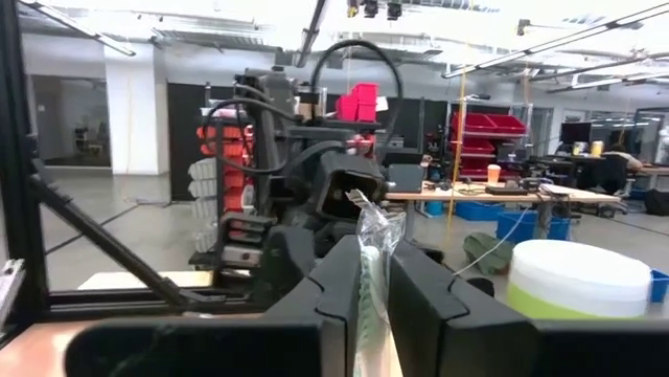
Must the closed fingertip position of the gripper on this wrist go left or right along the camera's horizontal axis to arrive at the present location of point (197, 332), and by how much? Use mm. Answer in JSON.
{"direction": "left", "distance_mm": 25}

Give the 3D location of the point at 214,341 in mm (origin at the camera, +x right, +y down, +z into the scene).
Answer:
(-13, 16, 35)

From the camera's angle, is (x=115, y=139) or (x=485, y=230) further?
(x=115, y=139)

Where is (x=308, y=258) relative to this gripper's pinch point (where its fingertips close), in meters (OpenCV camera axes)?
(-0.028, 0.026, 0.114)

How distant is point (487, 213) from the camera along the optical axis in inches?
163.96

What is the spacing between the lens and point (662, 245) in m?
3.684

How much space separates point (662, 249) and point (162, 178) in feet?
20.944

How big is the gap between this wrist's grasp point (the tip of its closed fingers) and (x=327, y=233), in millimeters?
158

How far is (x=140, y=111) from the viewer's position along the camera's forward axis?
4.989 meters

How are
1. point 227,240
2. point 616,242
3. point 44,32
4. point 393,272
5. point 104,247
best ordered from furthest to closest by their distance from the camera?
point 44,32
point 616,242
point 104,247
point 227,240
point 393,272

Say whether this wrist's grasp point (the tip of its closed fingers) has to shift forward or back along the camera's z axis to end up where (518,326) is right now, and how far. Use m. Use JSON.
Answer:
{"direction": "back", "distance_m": 0.071}

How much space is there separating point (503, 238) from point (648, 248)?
6.135ft

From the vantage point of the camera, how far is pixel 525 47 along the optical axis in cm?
476.7

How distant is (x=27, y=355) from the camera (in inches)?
18.12

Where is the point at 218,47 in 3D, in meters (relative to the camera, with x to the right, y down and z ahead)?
(-1.736, -2.113, 4.980)

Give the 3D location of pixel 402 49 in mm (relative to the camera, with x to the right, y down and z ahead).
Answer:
(980, -2045, 4902)

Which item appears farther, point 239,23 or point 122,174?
point 122,174

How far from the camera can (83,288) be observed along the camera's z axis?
623 mm

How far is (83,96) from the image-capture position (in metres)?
4.871

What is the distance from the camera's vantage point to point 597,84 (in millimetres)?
4969

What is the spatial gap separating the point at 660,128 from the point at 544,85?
65.66 inches

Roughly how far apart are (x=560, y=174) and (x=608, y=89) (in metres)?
2.221

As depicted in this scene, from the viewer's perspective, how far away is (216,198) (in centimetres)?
257.5

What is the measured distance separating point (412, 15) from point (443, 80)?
1175 mm

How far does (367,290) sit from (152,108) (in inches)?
227.25

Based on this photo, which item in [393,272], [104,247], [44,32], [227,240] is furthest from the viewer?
[44,32]
